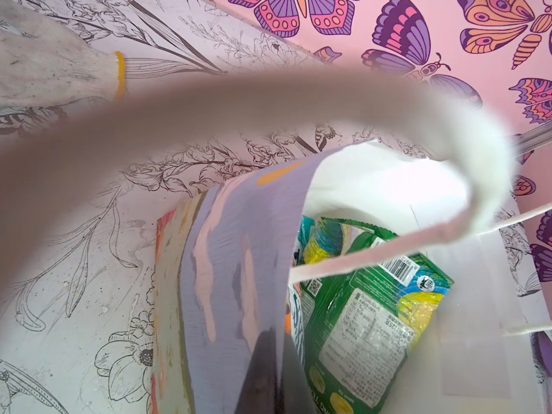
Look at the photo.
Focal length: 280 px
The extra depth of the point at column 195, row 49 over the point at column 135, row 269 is 12.7 cm.
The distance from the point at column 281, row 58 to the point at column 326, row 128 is 15.4 cm.
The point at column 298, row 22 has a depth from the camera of 54.3 cm.
